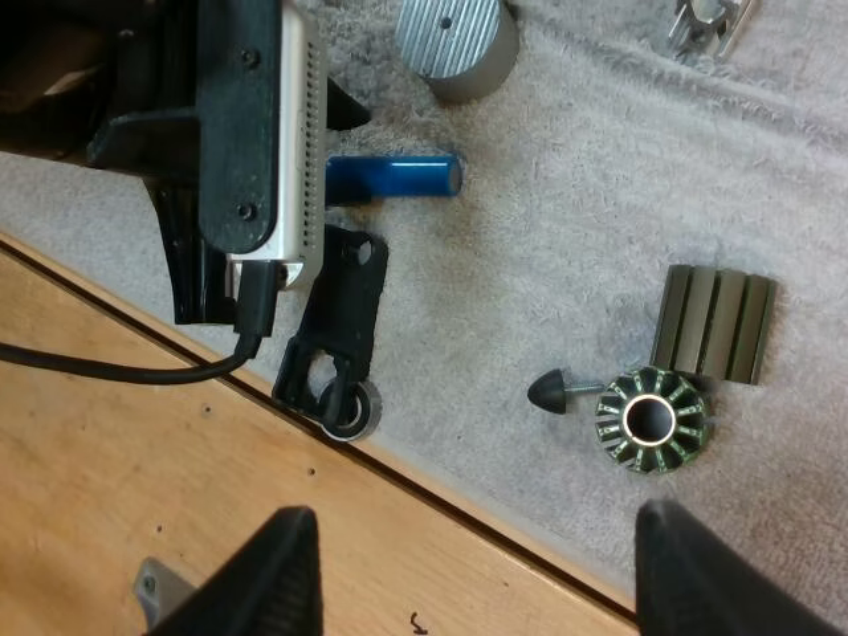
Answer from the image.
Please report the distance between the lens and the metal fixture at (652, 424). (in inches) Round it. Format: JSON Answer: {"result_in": 12}
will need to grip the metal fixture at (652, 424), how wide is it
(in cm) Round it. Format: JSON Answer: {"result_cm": 4}
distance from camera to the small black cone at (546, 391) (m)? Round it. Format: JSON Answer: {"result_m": 0.34}
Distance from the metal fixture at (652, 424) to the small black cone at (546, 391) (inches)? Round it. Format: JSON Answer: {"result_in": 2}
